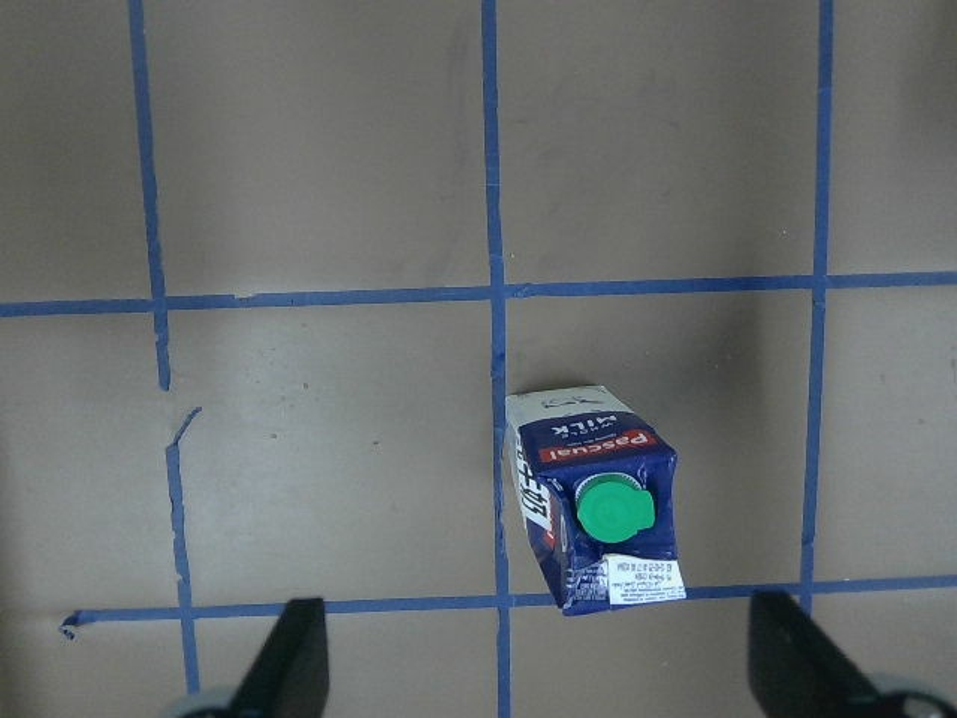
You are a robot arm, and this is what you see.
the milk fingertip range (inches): 6.8
